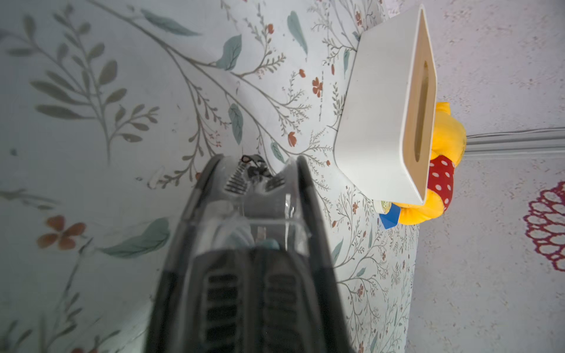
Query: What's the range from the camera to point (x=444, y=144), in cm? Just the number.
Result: 31.6
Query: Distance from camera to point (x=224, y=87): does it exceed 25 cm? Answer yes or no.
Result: No.
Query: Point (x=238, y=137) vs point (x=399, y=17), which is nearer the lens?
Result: point (x=238, y=137)
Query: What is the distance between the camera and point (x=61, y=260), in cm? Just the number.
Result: 7.1
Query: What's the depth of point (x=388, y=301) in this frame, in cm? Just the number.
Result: 31.5
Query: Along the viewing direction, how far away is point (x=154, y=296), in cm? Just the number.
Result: 8.8
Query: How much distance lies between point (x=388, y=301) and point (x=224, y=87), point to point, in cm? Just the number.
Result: 38.0
